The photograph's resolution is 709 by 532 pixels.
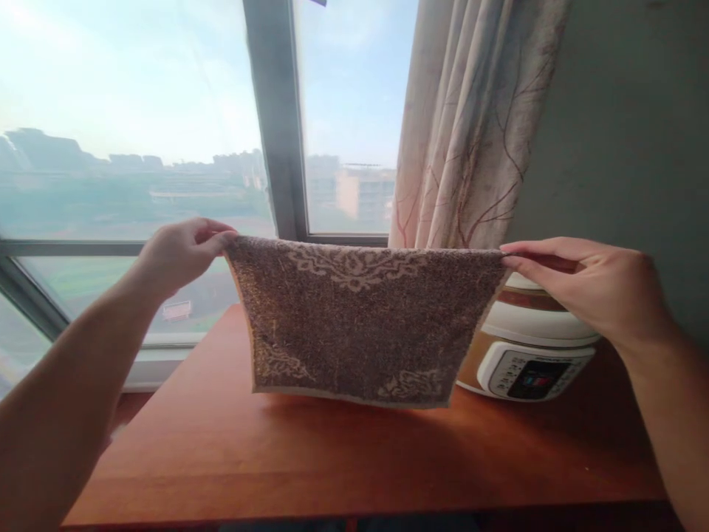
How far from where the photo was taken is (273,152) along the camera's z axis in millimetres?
583

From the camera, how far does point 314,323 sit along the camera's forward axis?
33.5 cm

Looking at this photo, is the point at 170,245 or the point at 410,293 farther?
the point at 410,293

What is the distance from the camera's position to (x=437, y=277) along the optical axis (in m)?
0.262

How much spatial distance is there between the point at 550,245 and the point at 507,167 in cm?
41.8

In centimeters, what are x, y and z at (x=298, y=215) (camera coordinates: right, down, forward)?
(-16.8, -20.1, 69.7)

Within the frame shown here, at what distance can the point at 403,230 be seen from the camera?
2.261ft

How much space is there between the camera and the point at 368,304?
297mm

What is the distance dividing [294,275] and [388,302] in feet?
0.409

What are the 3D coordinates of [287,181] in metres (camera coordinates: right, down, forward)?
(-0.181, -0.305, 0.629)

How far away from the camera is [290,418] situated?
376 mm

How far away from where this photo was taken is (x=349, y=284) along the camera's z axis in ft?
0.935

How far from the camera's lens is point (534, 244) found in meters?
0.214

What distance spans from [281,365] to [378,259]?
290 millimetres

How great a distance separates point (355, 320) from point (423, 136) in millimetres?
586

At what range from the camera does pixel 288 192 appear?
25.38 inches

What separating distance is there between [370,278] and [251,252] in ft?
0.489

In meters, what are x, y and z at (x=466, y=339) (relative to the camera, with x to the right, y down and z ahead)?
(0.136, 0.119, 0.287)

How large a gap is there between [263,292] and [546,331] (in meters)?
0.365
